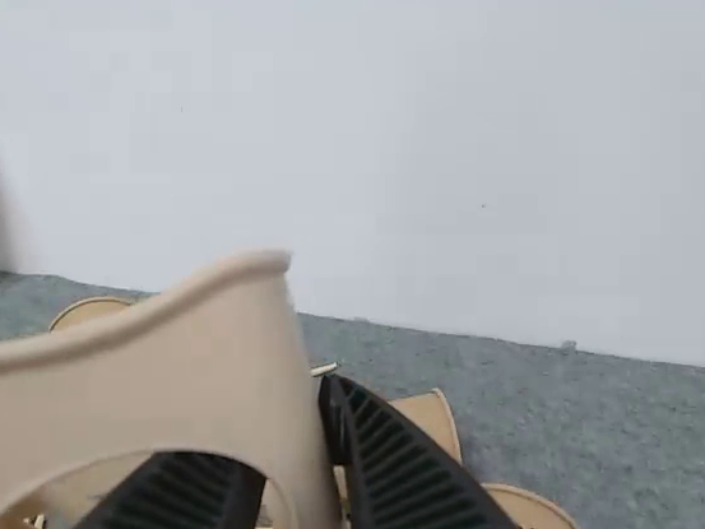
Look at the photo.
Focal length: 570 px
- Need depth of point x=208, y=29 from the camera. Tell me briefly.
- The depth is 46.1 centimeters.
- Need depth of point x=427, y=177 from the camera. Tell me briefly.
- The depth is 50.1 centimeters.
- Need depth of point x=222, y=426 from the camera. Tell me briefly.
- The depth is 9.9 centimeters.
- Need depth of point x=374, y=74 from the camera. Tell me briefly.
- The depth is 46.6 centimeters.
